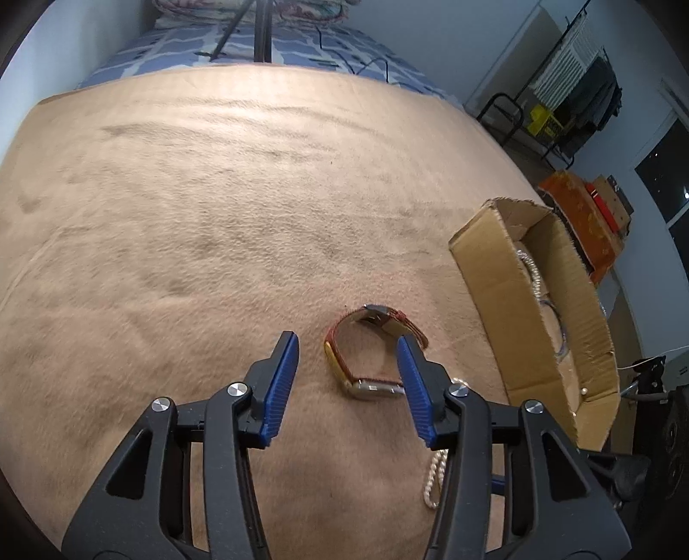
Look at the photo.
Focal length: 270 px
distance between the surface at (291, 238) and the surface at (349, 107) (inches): 10
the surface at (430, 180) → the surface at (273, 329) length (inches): 10
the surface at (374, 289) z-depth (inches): 7
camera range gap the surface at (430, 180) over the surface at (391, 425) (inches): 6
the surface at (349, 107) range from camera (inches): 13
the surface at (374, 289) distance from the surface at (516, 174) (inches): 19
